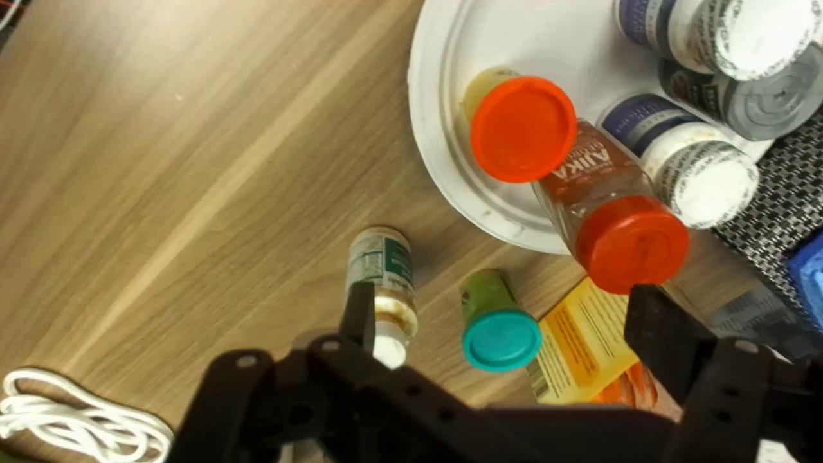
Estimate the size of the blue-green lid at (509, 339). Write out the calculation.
True span ≈ 5.0 cm
Edges: (463, 346), (540, 335)
Span in pixels = √((540 - 463)² + (346 - 335)²) = 78 px
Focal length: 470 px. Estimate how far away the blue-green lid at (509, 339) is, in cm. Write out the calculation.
Distance = focal length × true span / span in pixels = 470 × 5.0 / 78 = 30.1 cm
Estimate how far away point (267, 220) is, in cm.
30.2
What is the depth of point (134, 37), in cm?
24.1
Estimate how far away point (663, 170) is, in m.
0.219
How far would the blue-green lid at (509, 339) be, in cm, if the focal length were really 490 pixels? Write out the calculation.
Distance = focal length × true span / span in pixels = 490 × 5.0 / 78 = 31.4 cm
